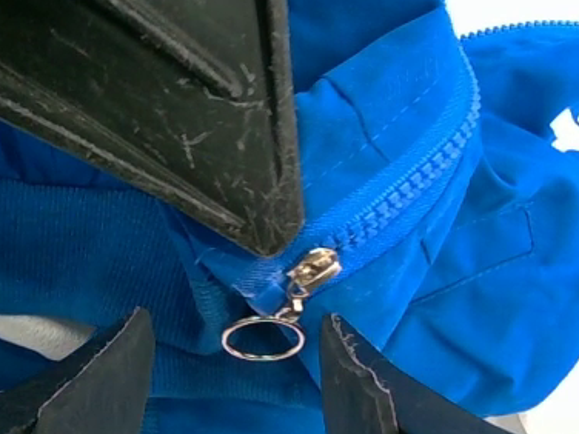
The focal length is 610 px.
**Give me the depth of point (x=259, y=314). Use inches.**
5.5 inches from the camera.

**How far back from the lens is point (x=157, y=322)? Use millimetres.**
About 177 millimetres from the camera.

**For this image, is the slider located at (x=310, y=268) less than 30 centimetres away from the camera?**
yes

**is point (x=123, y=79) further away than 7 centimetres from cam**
yes

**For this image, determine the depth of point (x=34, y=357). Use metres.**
The camera is 0.212 metres from point (x=34, y=357).

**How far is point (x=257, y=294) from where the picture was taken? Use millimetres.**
Point (x=257, y=294) sits about 133 millimetres away.

